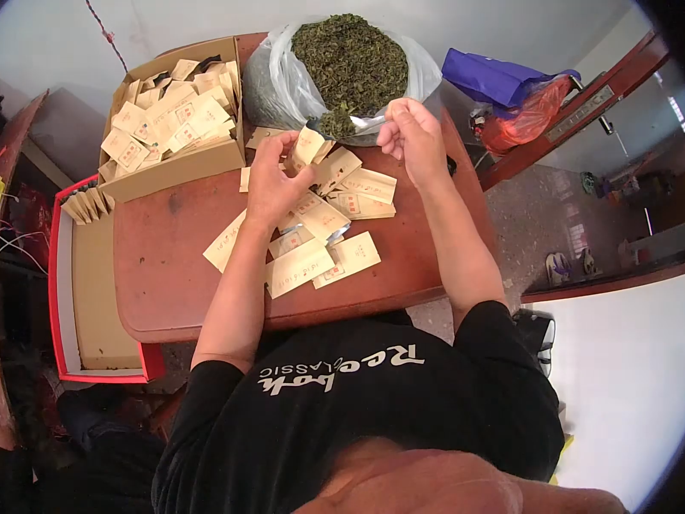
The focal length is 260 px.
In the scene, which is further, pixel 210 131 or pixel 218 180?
pixel 218 180

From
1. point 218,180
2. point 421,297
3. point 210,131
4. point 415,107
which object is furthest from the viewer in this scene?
point 421,297

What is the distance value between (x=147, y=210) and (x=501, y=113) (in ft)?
2.691

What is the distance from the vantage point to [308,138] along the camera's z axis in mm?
323

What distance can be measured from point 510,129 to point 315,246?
1.782 feet

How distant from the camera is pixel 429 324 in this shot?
4.043ft

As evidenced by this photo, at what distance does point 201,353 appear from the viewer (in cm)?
30.7

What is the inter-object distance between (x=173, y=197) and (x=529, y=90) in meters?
0.842

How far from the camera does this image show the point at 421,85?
366 millimetres

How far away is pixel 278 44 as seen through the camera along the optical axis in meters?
0.337

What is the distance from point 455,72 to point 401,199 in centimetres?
43.2

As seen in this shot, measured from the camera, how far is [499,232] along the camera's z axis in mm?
1432

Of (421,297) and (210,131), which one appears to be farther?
(421,297)

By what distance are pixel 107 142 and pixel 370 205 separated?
50.0 cm

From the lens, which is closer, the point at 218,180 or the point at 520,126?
the point at 218,180

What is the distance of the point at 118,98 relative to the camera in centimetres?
31.0

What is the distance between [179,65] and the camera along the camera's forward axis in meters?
0.373

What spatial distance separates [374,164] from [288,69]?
223 mm

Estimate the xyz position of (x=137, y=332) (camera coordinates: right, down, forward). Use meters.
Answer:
(-0.367, 0.140, 0.355)

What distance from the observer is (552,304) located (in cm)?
123.5

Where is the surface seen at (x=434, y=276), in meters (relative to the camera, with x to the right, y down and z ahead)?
(0.166, 0.035, 0.457)

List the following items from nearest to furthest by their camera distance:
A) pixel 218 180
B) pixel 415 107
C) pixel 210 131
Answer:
pixel 415 107, pixel 210 131, pixel 218 180

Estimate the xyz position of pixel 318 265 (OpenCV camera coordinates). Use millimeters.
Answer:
(-36, 12, 389)
